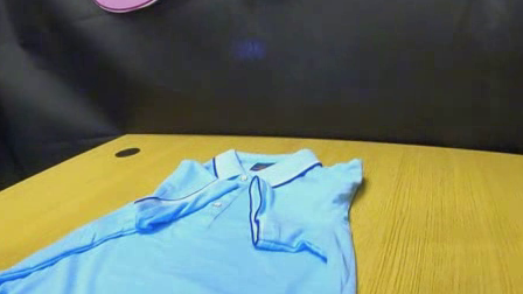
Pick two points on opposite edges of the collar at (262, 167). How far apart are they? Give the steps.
True size ≈ 15.1 cm
Edges: (213, 168), (312, 167)
Apparent size = √((312 - 213)² + (168 - 167)²) = 99 px
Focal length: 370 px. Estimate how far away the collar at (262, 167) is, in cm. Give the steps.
Distance = focal length × true size / apparent size = 370 × 15.1 / 99 = 56.4 cm
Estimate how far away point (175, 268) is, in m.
0.344
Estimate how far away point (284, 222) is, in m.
0.380
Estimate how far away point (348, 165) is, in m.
0.447
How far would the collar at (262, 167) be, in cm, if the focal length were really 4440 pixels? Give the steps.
Distance = focal length × true size / apparent size = 4440 × 15.1 / 99 = 677.2 cm
